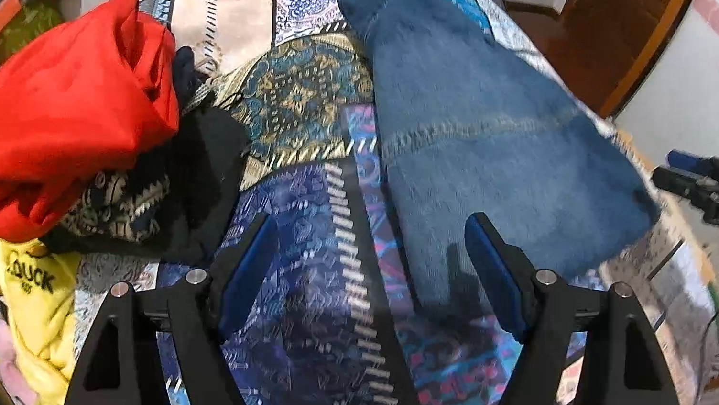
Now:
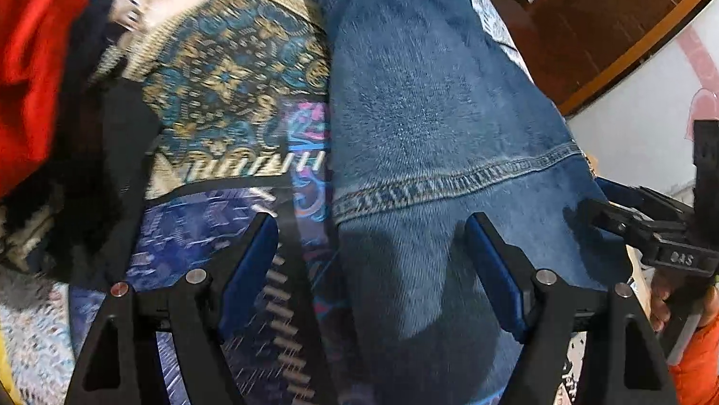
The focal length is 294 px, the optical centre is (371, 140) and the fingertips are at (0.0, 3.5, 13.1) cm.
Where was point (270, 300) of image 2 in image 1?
[339, 241]
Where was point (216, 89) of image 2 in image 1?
[291, 107]
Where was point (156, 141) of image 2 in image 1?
[246, 149]
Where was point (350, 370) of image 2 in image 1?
[405, 298]
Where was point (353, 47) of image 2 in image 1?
[385, 59]
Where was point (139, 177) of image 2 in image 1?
[232, 172]
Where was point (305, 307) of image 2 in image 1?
[367, 245]
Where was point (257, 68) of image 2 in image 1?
[321, 89]
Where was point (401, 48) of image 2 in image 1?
[417, 54]
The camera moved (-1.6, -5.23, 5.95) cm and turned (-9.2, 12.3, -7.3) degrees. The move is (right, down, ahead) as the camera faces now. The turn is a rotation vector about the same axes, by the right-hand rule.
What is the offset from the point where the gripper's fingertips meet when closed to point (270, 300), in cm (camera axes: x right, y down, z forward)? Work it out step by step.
In image 1: (339, 241)
Lens distortion: too large to triangulate
Depth by eye ≈ 13.3 cm
Right of the camera ≈ -5.4 cm
Down from the camera ≈ 8.5 cm
Offset = (right, down, depth) − fingertips = (-5.4, 8.5, 13.3) − (0.0, 3.5, 13.1) = (-5.4, 5.0, 0.2) cm
Between the fingers? no
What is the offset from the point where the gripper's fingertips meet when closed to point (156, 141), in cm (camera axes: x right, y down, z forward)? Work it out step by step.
In image 1: (246, 149)
Lens distortion: significant, but it mostly cancels in the depth
Corrected for the turn = (246, 149) rotated by (9.2, -12.3, 7.3) degrees = (163, 77)
Shift in y = 77 − 141 = -64 px
Pixels from centre = 77 − 140 = -63 px
Depth = (focal length × move down − pixels from centre × move ahead) ÷ shift = (294 × (-5.23) − (-63) × 5.95) ÷ (-64) = (-1537.62 − (-374.85)) ÷ (-64) = -1162.77 ÷ (-64) = 18.2 cm
Right of the camera ≈ -16.6 cm
Down from the camera ≈ 0.1 cm
Offset = (right, down, depth) − fingertips = (-16.6, 0.1, 18.2) − (0.0, 3.5, 13.1) = (-16.6, -3.4, 5.1) cm
Between the fingers? no
